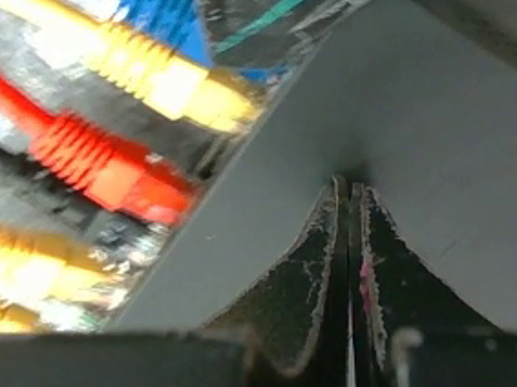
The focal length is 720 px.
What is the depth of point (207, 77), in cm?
14.1
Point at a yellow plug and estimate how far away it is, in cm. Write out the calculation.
Pixel: (178, 88)
Opposite edges: (96, 47), (251, 121)
Size in pixels = sqrt((251 - 96)^2 + (121 - 47)^2) = 172 px
Actual size: about 3.4 cm
Depth = focal length * actual size / size in pixels = 720 * 3.4 / 172 = 14.2 cm
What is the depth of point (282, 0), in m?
0.121
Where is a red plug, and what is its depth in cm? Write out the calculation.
Pixel: (117, 174)
Opposite edges: (39, 135), (187, 208)
Size in pixels = sqrt((187 - 39)^2 + (208 - 135)^2) = 165 px
Actual size: about 3.4 cm
Depth = focal length * actual size / size in pixels = 720 * 3.4 / 165 = 14.8 cm
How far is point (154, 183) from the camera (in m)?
0.156
